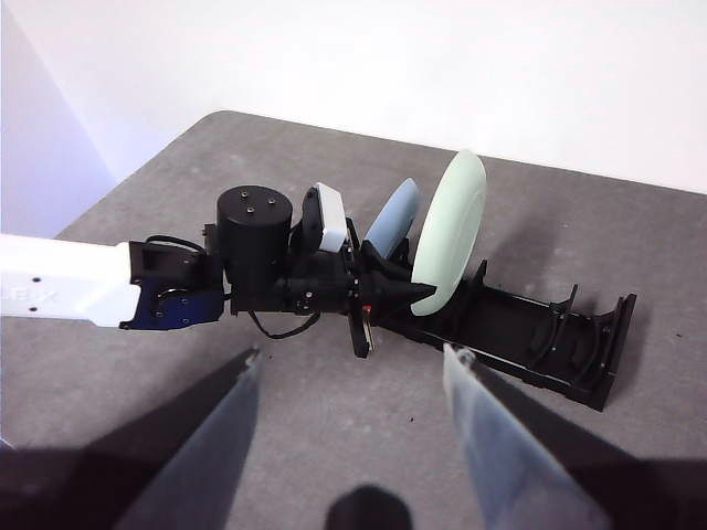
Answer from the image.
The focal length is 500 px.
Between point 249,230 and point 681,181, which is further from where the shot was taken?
point 681,181

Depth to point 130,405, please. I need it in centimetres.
66.4 cm

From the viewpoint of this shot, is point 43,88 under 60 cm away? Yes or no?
no

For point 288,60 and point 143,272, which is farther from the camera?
point 288,60

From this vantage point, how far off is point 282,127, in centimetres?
108.7 cm

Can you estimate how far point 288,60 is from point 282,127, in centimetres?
15.0 cm

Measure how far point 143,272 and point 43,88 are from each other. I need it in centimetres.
130.6 cm

